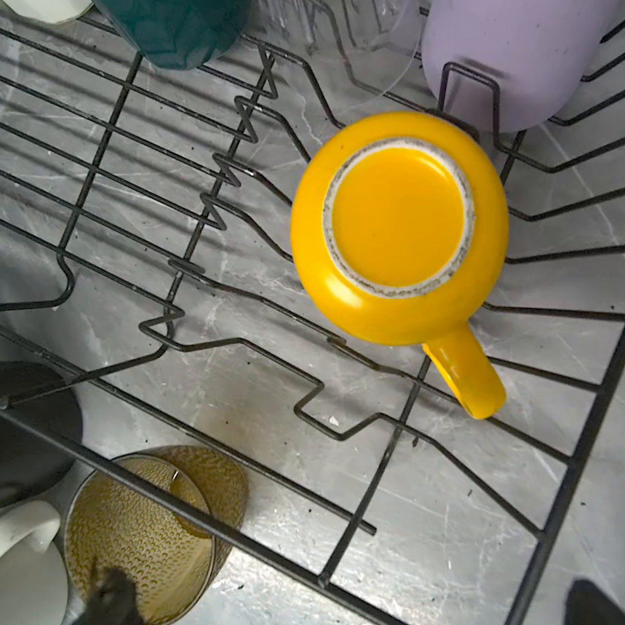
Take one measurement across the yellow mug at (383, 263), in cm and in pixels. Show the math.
Real size: about 7.1 cm
Edges: (295, 262), (502, 266)
Size in pixels = sqrt((502 - 295)^2 + (266 - 262)^2) = 207 px
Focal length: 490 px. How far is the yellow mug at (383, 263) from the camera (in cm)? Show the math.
Distance = focal length * real size / size in pixels = 490 * 7.1 / 207 = 16.8 cm
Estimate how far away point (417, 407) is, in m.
0.284
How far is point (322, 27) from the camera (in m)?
0.215
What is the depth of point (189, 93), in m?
0.309
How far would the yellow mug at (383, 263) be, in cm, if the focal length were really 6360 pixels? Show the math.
Distance = focal length * real size / size in pixels = 6360 * 7.1 / 207 = 218.1 cm
